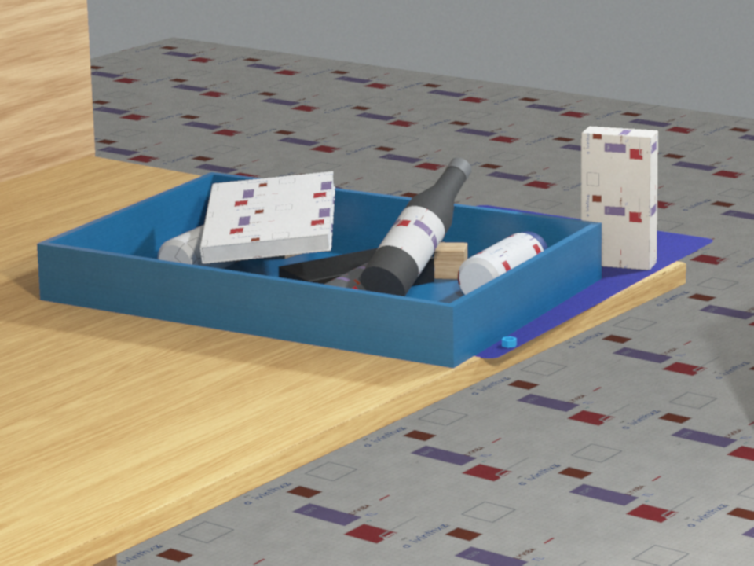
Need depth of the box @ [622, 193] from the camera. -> The box @ [622, 193] sits about 3.4 m away.
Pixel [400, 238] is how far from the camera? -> About 3.2 m.
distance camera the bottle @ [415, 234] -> The bottle @ [415, 234] sits about 3.2 m away.
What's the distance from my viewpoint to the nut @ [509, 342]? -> 3.1 m.
